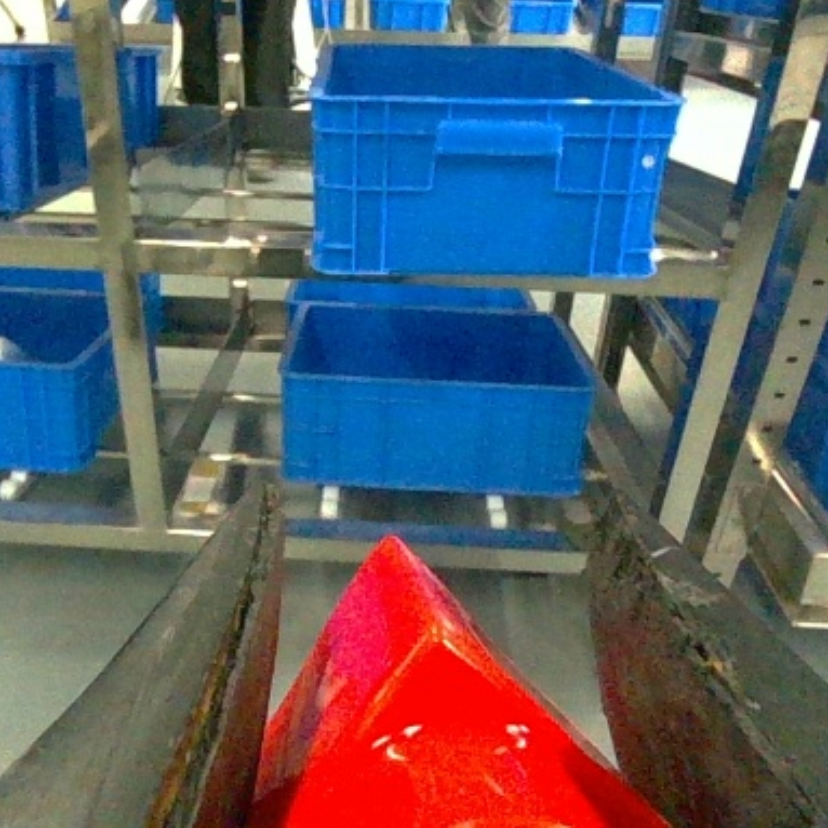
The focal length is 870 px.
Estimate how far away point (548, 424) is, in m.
1.157
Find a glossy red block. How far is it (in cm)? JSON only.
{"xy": [405, 725], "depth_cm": 7.5}
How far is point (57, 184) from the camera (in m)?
1.038
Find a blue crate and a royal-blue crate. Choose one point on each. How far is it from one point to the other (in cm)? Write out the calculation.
Blue crate: at (452, 401), depth ≈ 115.1 cm
Royal-blue crate: at (31, 416), depth ≈ 118.2 cm
Gap in the image plane ≈ 56.9 cm
Depth gap = 118.2 − 115.1 = 3.1 cm
Straight-line distance = √(gap in the image plane² + depth gap²) = √(56.9² + 3.1²) = 57.0 cm
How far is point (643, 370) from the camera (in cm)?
163.3
